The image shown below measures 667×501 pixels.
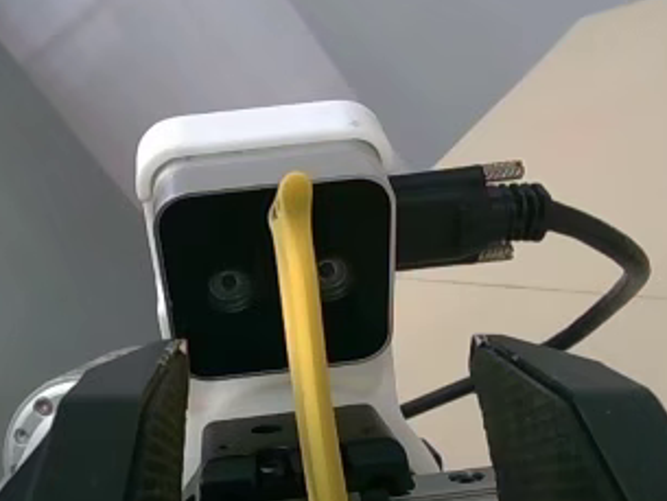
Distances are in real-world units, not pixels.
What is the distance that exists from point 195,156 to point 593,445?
0.097m

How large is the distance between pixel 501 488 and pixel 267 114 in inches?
3.40

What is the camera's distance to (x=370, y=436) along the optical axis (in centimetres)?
16.6

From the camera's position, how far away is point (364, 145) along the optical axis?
155 mm

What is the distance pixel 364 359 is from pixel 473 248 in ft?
0.102

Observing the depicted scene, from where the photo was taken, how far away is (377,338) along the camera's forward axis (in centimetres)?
16.6

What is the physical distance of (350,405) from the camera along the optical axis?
0.174 meters

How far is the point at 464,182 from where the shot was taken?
0.170 meters

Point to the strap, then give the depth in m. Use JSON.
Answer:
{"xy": [318, 478], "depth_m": 0.101}

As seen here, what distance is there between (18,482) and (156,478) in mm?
13

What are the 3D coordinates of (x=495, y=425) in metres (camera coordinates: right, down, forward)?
(0.018, 0.020, 0.098)

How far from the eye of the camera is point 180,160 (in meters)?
0.151

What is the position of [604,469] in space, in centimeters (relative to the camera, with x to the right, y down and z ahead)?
(2.2, 1.8, 7.0)

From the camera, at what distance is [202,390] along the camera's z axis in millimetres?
168

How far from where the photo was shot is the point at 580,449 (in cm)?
7.3
